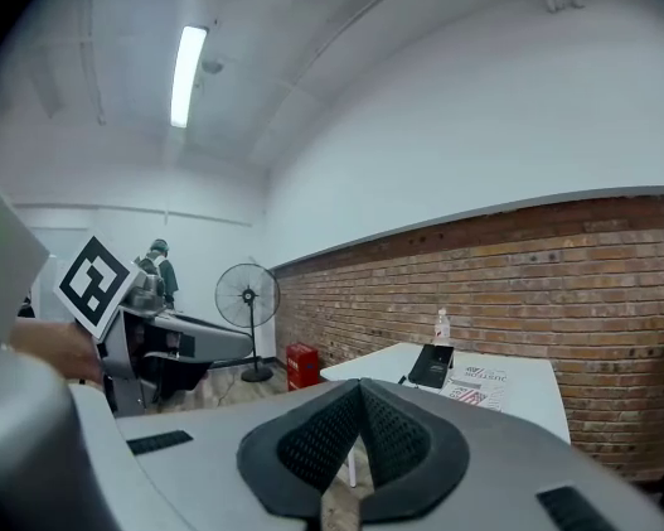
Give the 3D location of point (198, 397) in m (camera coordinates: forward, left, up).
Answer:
(1.578, 1.484, -1.349)

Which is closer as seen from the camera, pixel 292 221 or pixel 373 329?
pixel 373 329

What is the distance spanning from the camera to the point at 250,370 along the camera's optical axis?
2.346m

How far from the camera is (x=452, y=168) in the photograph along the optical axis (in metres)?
0.785

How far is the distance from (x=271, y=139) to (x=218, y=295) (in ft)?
7.312

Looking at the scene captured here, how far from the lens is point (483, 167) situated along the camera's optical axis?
26.20 inches

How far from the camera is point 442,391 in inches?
15.55

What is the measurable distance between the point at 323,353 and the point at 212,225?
242.2 cm

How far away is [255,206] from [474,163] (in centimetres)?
308.1

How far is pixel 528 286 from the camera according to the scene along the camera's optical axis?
56.7 cm

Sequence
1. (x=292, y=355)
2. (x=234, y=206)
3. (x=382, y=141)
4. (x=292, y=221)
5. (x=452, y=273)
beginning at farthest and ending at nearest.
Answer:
(x=234, y=206) > (x=292, y=221) > (x=292, y=355) > (x=382, y=141) > (x=452, y=273)

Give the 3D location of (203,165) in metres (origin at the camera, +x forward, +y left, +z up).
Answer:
(2.647, 2.047, 1.585)

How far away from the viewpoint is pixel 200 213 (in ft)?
8.495

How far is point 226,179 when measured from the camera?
283.9cm

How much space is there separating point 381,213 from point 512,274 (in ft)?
2.599

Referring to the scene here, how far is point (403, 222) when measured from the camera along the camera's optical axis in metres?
0.999

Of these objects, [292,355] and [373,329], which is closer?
[373,329]

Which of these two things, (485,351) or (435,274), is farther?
(435,274)

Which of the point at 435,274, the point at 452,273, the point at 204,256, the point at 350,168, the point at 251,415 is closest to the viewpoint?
the point at 251,415

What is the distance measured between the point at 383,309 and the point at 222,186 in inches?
119.85

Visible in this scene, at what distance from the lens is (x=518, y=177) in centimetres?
54.0

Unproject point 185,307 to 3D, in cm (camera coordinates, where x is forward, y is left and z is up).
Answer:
(231.3, 203.0, -51.9)

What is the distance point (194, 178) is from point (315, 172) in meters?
2.088
